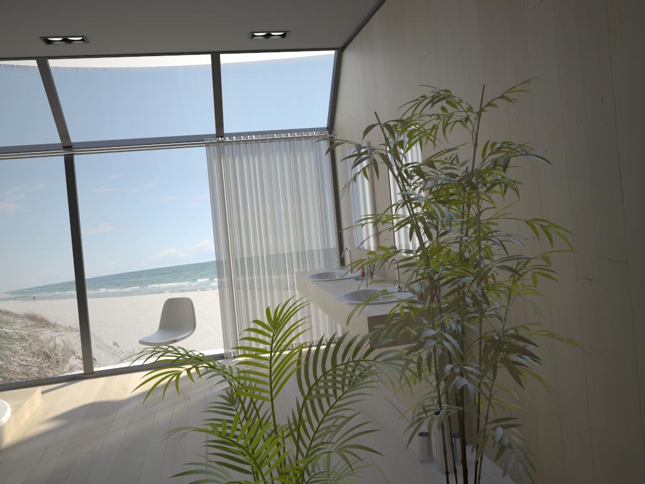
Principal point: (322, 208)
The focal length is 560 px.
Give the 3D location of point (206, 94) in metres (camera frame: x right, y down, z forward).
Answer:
(-3.19, -3.15, 15.39)

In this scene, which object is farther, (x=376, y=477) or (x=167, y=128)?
(x=167, y=128)

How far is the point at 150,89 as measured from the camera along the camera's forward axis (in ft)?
49.6

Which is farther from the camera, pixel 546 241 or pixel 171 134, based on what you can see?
pixel 171 134

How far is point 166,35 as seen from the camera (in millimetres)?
4185

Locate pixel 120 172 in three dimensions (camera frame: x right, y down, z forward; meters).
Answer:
(-5.38, -0.96, 14.87)

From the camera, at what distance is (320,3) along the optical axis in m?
3.81

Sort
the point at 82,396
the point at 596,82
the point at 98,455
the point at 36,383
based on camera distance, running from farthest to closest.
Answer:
the point at 36,383 → the point at 82,396 → the point at 98,455 → the point at 596,82

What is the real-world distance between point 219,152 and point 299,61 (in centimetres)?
1087

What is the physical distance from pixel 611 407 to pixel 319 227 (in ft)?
12.2

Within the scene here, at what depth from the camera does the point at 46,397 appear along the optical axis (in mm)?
4606

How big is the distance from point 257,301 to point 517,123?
355 centimetres

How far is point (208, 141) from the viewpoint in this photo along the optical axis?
5.22 m

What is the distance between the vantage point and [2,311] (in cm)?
1345

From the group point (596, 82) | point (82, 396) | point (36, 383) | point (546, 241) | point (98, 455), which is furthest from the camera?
point (36, 383)

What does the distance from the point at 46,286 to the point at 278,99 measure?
774 centimetres

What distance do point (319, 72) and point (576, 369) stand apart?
556 inches

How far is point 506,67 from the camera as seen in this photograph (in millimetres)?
2398

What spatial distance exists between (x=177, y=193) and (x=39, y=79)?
14.5ft

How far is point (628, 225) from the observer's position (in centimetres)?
178

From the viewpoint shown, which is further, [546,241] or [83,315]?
[83,315]

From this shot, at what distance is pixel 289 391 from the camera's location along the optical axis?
4233mm

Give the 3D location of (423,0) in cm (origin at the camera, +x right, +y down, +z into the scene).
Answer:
(57, -118, 317)
